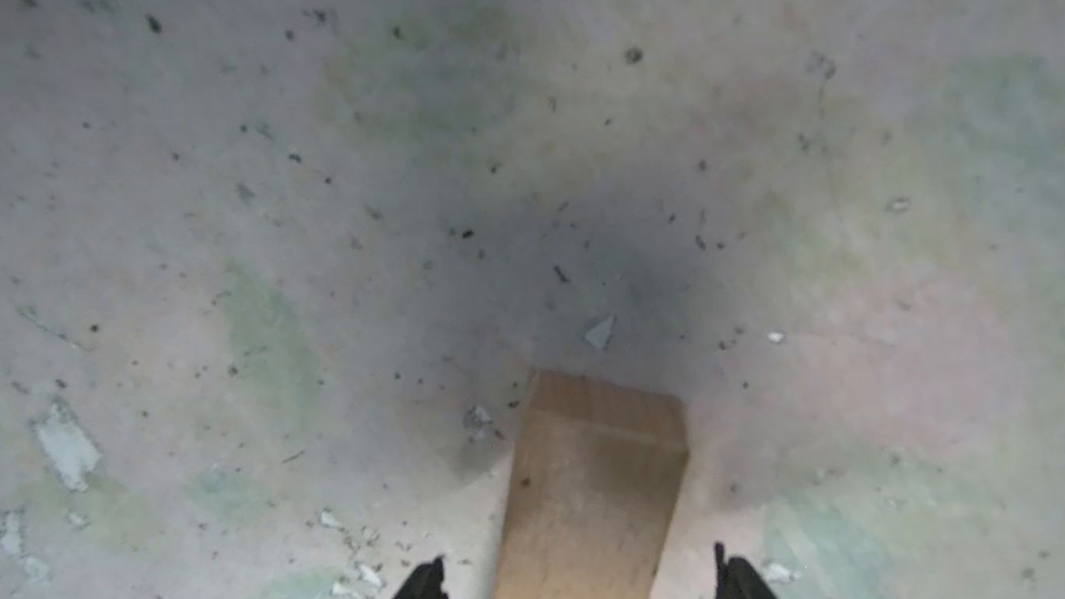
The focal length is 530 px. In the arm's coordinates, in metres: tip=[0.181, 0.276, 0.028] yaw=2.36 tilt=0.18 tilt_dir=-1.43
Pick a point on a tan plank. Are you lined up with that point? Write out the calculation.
Tan plank: at (584, 526)
Going straight down, the gripper lands at: (571, 580)
Gap right in the image: about 0.002 m
Gap up in the image: about 0.012 m
Image right, in the arm's axes = (cos(yaw), sin(yaw)) = (cos(2.36), sin(2.36)) = (-0.710, 0.704)
Image up, in the arm's axes = (-sin(yaw), cos(yaw)) = (-0.704, -0.710)
Move = gap right * image right + gap up * image up = 0.002 * (-0.710, 0.704) + 0.012 * (-0.704, -0.710) = (-0.010, -0.007) m
Target = tip + move = (0.181, 0.276) + (-0.010, -0.007) = (0.171, 0.269) m
Distance to move = sqrt((-0.010)^2 + (-0.007)^2) = 0.012 m
Lined up (within 0.02 m)? 0.012 < 0.02, so yes
